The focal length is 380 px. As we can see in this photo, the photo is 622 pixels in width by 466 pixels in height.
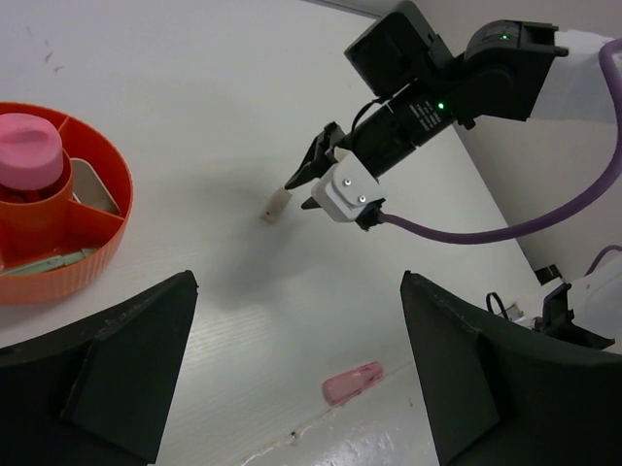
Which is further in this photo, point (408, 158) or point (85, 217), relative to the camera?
point (408, 158)

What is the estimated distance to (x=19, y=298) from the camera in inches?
11.98

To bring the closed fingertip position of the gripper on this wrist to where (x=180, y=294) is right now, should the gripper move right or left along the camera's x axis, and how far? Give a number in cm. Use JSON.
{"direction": "left", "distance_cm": 4.0}

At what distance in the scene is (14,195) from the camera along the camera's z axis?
10.11 inches

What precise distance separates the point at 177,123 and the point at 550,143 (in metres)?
0.74

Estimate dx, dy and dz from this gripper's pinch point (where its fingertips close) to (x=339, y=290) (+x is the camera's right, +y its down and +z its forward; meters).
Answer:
(0.039, 0.054, 0.341)

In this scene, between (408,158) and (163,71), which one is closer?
(163,71)

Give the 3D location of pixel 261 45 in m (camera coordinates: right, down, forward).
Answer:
(-0.086, -0.309, 0.619)

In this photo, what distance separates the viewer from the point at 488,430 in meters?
0.08

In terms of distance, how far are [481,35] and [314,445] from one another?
416 mm

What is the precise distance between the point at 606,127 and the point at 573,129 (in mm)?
54

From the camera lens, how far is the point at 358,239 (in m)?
0.54

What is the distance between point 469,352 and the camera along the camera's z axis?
0.09 meters

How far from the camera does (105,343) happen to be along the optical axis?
8.5cm

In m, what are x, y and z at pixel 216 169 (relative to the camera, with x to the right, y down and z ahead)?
(-0.123, -0.081, 0.475)

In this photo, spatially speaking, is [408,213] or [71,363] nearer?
[71,363]

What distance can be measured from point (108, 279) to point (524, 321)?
61.6 centimetres

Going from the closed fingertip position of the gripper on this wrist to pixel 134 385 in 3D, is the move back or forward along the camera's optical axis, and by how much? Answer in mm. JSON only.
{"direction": "back", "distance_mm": 51}

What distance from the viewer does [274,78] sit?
1.966 ft

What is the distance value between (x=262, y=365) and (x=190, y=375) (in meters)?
0.07

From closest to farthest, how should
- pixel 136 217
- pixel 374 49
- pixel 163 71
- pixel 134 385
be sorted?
pixel 134 385, pixel 374 49, pixel 136 217, pixel 163 71

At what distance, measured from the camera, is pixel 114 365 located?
0.09 meters

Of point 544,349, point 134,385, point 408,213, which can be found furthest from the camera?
point 408,213

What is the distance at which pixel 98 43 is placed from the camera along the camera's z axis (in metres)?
0.47

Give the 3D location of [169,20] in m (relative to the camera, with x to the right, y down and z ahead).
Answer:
(-0.209, -0.307, 0.542)

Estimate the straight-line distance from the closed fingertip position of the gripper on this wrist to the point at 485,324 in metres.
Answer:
0.08

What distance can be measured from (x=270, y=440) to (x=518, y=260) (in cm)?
58.1
